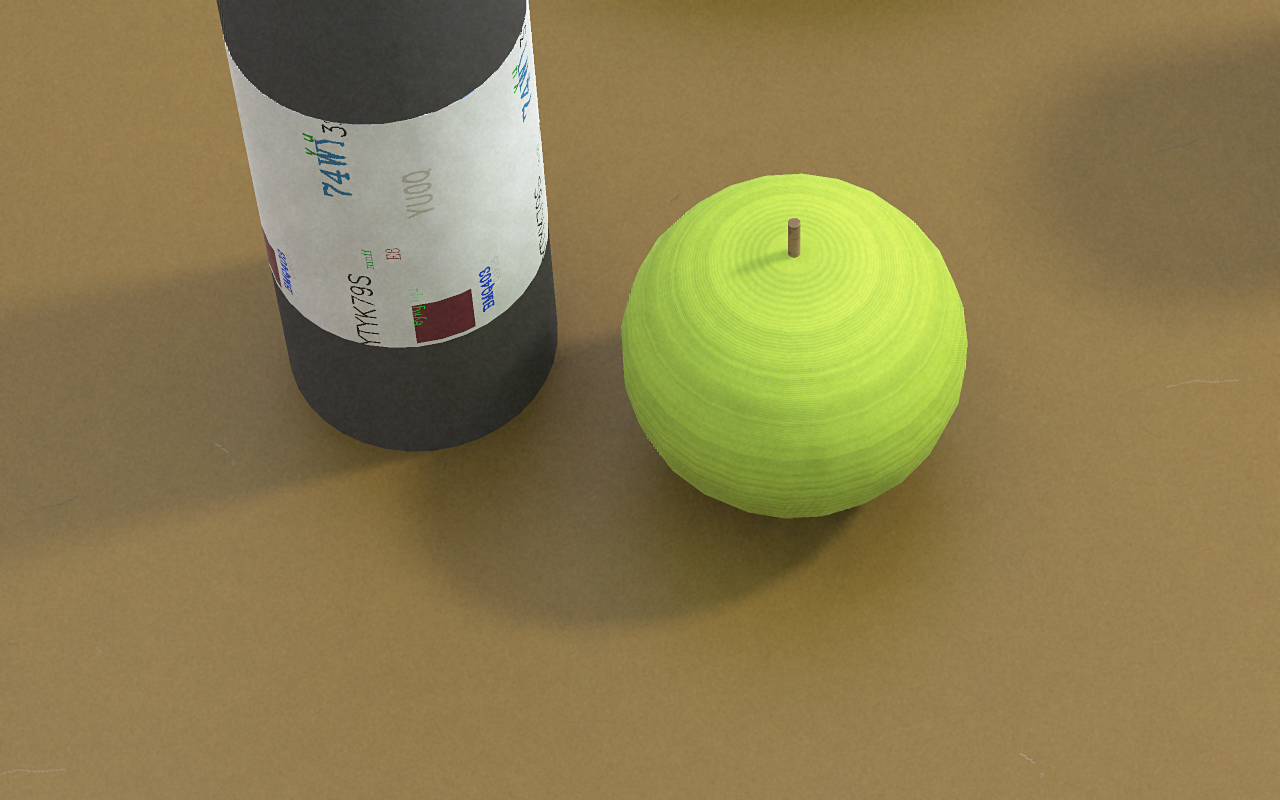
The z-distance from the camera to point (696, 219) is 74 cm.
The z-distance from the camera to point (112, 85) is 84 cm.
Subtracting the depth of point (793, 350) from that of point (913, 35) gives 12 cm.
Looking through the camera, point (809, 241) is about 73 cm away.
